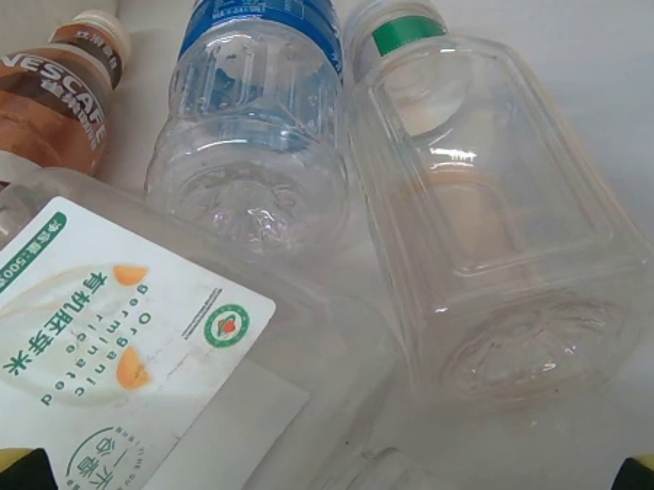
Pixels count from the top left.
If this photo were flipped left to right, which half would the label near x=26, y=330 appear in, right or left? Answer: Right
With only the camera's flash lighting them and equally reflective surfaces, which should I tell someone will look dimmer, the orange-labelled bottle near x=29, y=112 or the label near x=26, y=330? Answer: The orange-labelled bottle
Viewing the camera frame through a mirror by mistake, on which side of the gripper would the label near x=26, y=330 seem to be, right or left? Answer: Right
When a scanner sweeps this picture from top to bottom, does it reach the orange-labelled bottle near x=29, y=112 later than the label near x=26, y=330? Answer: No
Treated as a south-up map, would the label near x=26, y=330 lie to the north of the orange-labelled bottle near x=29, y=112? Answer: Yes
In a sideways sweep starting at the far left edge of the camera view, does the gripper line up with the orange-labelled bottle near x=29, y=112 before or after its current spot? Answer: Before
